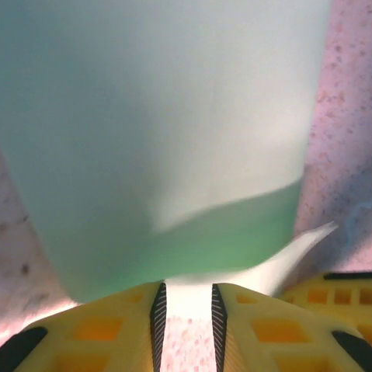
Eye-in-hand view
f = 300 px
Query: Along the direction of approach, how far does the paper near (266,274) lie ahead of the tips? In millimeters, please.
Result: About 43 mm
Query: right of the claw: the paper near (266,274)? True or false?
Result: True
